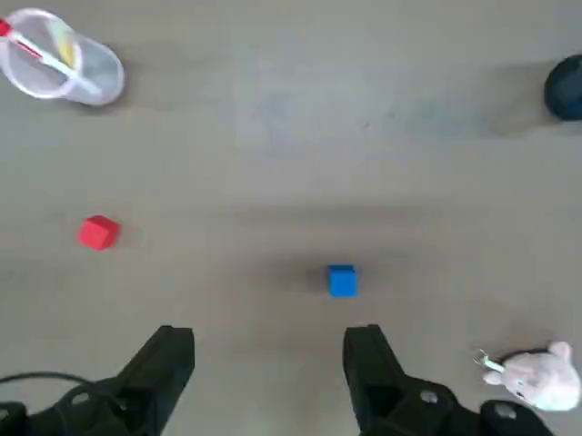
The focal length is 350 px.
teleop here, will the blue block at (340, 274) fit between the pads at 5.9 cm open? Answer yes or no.
yes
I'd like to know the width of the red block at (97, 233). (in cm) Tell me briefly.
The breadth of the red block at (97, 233) is about 4.7 cm.
how far away is the blue block at (340, 274) from the camera in this shot
(in cm) Tell me briefly.
The blue block at (340, 274) lies at roughly 47.7 cm from the camera.
